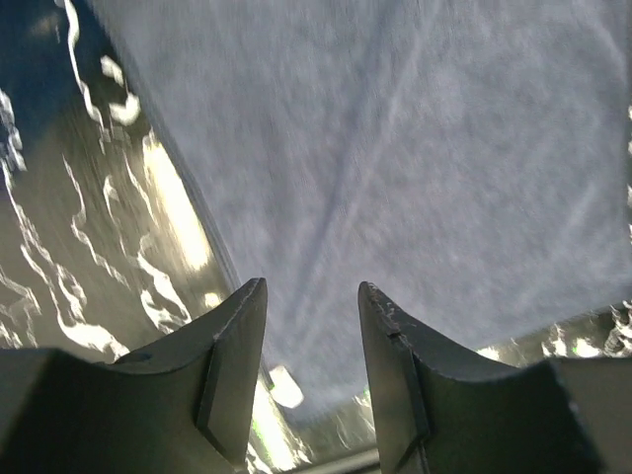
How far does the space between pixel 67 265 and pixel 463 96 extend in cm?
26.5

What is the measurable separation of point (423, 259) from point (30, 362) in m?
0.260

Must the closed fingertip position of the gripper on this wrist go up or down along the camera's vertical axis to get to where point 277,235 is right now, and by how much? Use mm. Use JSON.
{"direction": "up", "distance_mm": 23}

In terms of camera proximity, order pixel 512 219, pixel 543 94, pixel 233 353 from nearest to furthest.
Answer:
pixel 233 353, pixel 543 94, pixel 512 219

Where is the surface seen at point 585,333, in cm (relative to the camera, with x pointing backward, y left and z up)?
(-32.5, -22.9, -7.9)

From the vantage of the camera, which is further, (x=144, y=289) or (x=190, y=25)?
(x=144, y=289)

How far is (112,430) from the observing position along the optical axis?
0.155 ft

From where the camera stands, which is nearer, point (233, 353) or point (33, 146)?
point (233, 353)

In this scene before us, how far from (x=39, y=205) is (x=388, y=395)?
8.93 inches

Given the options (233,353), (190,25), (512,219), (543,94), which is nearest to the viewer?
(233,353)

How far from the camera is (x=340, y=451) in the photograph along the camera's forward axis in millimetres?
333

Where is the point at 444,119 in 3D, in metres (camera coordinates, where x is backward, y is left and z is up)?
(-0.238, -0.079, 0.075)

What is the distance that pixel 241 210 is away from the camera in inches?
9.46

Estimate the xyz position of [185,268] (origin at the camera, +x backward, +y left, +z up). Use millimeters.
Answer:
(-249, 86, -18)

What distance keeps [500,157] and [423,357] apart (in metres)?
0.218

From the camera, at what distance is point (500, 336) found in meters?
0.312

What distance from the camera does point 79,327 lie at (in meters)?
0.253

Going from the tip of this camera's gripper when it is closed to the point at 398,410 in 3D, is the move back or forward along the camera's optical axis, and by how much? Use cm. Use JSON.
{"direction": "back", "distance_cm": 6.7}

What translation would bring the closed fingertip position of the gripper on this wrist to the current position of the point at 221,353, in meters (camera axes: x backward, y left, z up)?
(0.064, 0.019, -0.006)

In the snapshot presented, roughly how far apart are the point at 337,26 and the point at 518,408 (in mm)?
217

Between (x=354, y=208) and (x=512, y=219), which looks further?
(x=512, y=219)

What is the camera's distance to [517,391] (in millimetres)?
41

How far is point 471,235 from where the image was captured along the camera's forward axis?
0.272 m

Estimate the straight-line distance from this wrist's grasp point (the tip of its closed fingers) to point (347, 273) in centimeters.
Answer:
12.1

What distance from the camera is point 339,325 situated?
283 mm

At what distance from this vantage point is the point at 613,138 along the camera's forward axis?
0.260 metres

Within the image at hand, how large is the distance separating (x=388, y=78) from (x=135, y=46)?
0.139m
